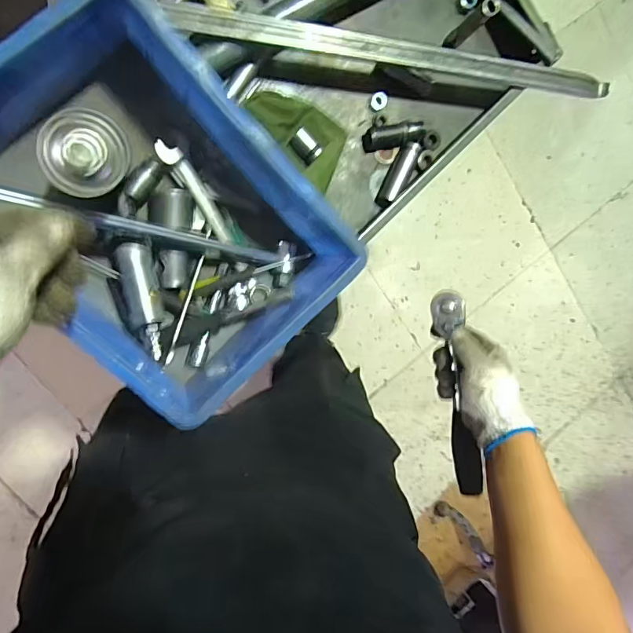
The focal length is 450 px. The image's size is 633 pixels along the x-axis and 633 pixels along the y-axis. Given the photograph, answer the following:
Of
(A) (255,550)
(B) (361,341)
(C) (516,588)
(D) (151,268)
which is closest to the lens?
(A) (255,550)

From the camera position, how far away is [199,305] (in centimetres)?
53.2

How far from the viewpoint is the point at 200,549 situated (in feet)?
0.927

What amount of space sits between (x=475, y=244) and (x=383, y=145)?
3.067 ft

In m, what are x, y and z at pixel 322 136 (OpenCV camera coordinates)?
(0.008, -0.236, 0.586)

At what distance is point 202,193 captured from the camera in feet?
1.676

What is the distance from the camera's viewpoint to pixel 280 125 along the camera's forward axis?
0.541 m

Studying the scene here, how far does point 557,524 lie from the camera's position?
0.408 m

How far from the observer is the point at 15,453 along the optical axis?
1.174m

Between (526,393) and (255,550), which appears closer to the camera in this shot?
(255,550)

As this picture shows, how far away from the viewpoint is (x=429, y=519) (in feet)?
4.796

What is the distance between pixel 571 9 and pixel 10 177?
1.636 m

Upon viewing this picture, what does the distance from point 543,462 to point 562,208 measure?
1.245 m

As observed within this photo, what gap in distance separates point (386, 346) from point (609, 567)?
1103mm

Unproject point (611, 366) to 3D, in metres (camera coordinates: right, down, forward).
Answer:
(0.997, 0.169, 1.512)

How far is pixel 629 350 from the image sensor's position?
1514 millimetres

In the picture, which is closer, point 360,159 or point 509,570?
point 509,570

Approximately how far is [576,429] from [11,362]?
1.705 meters

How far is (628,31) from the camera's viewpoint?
56.96 inches

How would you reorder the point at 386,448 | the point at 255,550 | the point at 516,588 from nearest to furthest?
the point at 255,550 → the point at 516,588 → the point at 386,448

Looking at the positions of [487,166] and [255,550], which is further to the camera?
[487,166]

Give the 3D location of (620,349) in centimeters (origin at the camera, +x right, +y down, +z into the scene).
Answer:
(102.5, 11.0, 151.0)

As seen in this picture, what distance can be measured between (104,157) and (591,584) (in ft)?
1.720
